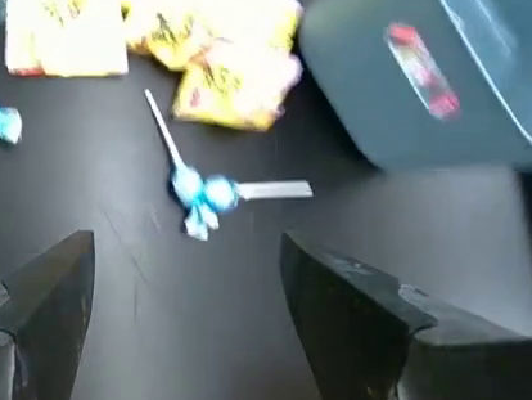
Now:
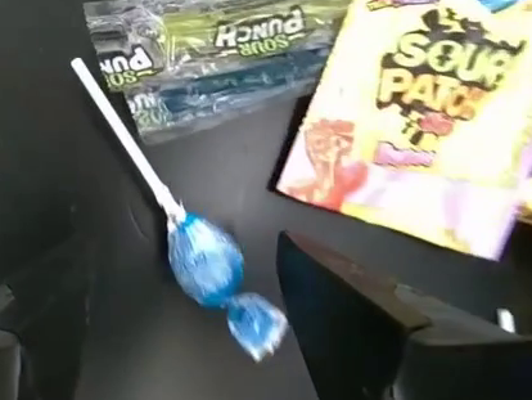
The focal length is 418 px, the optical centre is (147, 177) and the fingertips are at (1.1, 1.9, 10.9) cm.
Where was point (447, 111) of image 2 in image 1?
[71, 8]
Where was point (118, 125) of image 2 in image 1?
out of view
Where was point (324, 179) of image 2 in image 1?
[29, 58]
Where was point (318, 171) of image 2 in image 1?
[24, 56]
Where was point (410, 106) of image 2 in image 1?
[53, 11]
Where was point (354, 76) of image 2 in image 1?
[22, 4]
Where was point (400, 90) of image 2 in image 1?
[46, 5]
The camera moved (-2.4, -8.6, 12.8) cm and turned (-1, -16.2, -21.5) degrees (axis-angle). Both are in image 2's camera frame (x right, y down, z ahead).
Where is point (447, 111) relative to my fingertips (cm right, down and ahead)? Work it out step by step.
Same point in image 1: (71, 8)
Lens distortion: small
Corrected for the turn = (71, 8) rotated by (1, 16.2, 21.5) degrees = (257, 4)
Disparity in x = 257 - 447 = -190 px
Pixels from centre = 257 - 147 = 110 px
Depth = (focal length · move right - pixels from centre · move ahead) / disparity = (418 · (-2.4) - 110 · 12.8) / (-190) = (-1003.2 - 1408) / (-190) = -2411.2 / (-190) = 12.7 cm
Right of the camera ≈ 9.3 cm
Down from the camera ≈ -2.1 cm
From the fingertips = (right, down, depth) - fingertips = (9.3, -2.1, 12.7) - (1.1, 1.9, 10.9) = (8.2, -4.0, 1.8) cm
Between the fingers? no
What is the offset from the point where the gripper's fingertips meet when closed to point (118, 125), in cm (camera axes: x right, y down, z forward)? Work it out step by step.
Same point in image 1: out of view, so can't triangulate
Estimated depth ≈ 12.2 cm
Right of the camera = (x - centre x) · depth / focal length = (118 - 147) · 12.2 / 418 = -0.8 cm
Down from the camera = (y - centre y) · depth / focal length = (125 - 177) · 12.2 / 418 = -1.5 cm
From the fingertips = (right, down, depth) - fingertips = (-0.8, -1.5, 12.2) - (1.1, 1.9, 10.9) = (-1.9, -3.4, 1.3) cm
Between the fingers? no
